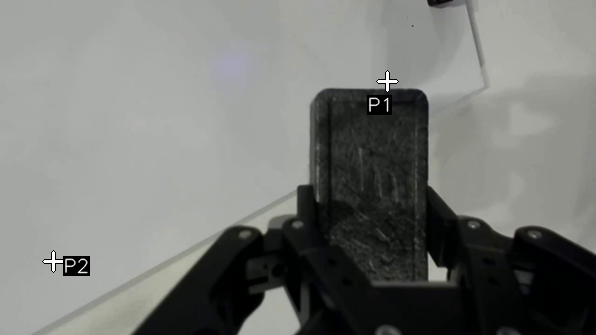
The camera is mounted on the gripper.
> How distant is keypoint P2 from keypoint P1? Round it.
31 cm
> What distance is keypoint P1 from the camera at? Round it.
34 cm
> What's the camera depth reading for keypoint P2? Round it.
22 cm
